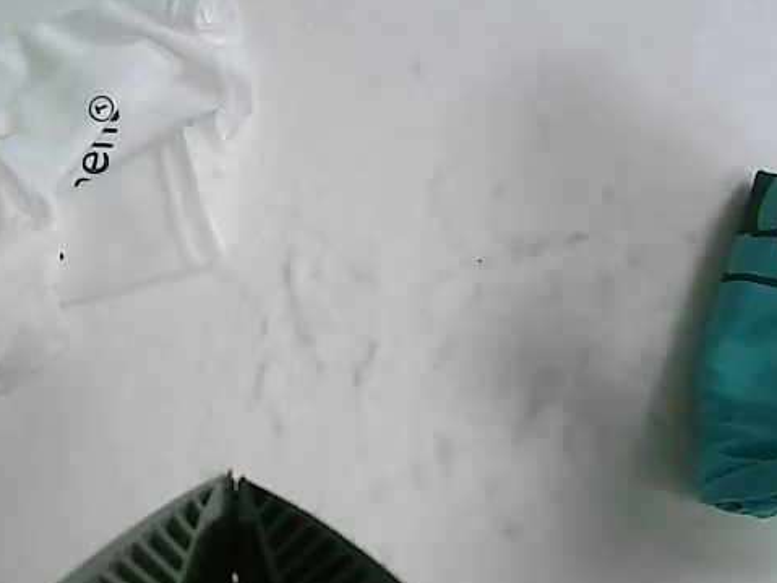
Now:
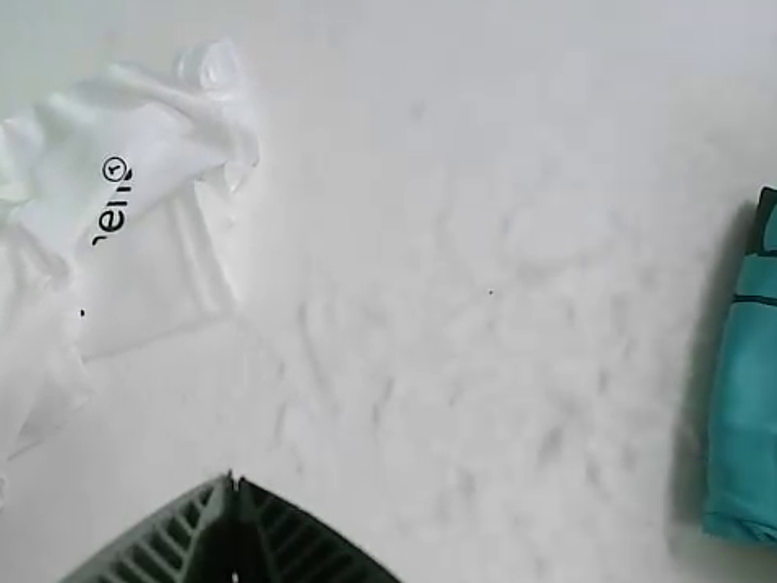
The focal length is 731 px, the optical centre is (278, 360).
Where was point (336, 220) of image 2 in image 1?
[329, 176]
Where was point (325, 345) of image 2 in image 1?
[310, 304]
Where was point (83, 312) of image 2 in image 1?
[63, 255]
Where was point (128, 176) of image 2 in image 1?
[115, 116]
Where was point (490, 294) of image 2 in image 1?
[480, 262]
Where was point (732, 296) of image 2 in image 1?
[722, 275]
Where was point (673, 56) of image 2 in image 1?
[680, 29]
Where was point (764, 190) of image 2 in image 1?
[759, 173]
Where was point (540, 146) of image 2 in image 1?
[540, 114]
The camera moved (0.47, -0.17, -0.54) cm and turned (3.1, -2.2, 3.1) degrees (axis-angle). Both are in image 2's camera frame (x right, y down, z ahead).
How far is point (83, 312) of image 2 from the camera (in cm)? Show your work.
Match in image 1: (63, 255)
Lens distortion: small
Corrected for the turn = (63, 255) rotated by (-3.1, 2.2, -3.1) degrees = (90, 307)
Parallax in x = 90 − 83 = 7 px, too small to triangulate
Estimated depth ≈ 33.7 cm
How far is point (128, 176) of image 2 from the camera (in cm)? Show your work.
Match in image 1: (115, 116)
Lens distortion: small
Corrected for the turn = (115, 116) rotated by (-3.1, 2.2, -3.1) degrees = (135, 169)
Parallax in x = 135 − 128 = 7 px, too small to triangulate
Estimated depth ≈ 35.9 cm
